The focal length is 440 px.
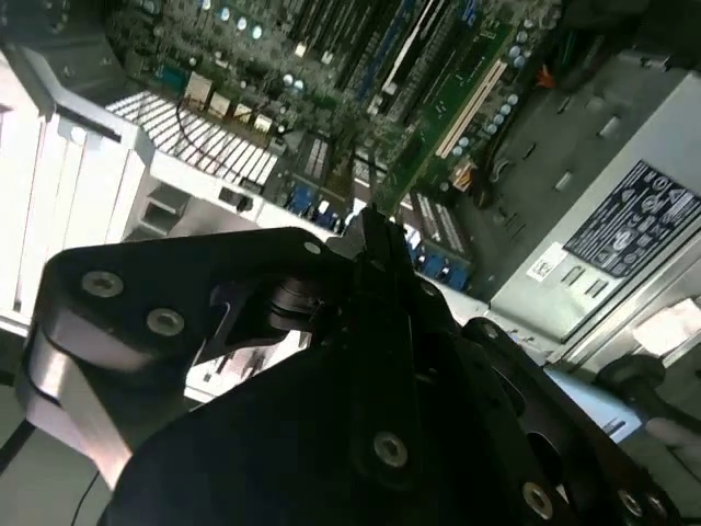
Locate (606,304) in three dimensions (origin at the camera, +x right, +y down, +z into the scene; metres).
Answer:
(0.169, 0.029, 0.283)

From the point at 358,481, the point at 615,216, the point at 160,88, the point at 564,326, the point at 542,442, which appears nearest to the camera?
the point at 358,481

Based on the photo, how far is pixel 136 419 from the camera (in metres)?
0.07

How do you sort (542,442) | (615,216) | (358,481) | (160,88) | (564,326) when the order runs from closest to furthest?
(358,481)
(542,442)
(615,216)
(564,326)
(160,88)

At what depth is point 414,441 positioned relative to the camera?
0.224 feet

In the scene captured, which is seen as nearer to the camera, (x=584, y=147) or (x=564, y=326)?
(x=584, y=147)

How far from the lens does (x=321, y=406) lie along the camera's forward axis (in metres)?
0.07

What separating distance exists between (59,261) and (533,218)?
0.27m

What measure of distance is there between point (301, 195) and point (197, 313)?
210mm

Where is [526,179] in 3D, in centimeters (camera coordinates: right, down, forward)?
(12.7, -5.8, 31.0)

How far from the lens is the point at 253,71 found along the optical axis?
0.35 meters

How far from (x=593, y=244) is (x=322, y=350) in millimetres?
234

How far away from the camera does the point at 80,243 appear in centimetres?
46.6

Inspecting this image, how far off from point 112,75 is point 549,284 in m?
0.33

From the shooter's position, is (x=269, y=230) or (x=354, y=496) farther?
(x=269, y=230)

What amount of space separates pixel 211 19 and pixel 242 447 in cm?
35.8

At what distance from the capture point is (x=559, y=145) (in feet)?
0.95

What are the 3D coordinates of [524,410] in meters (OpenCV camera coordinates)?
(0.043, 0.037, 0.106)

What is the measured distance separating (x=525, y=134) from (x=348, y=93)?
14.6 cm

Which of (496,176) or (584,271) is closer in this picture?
(584,271)

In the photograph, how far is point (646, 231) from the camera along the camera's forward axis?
257 millimetres

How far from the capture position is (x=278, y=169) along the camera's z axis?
0.33 meters

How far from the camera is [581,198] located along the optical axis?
249mm
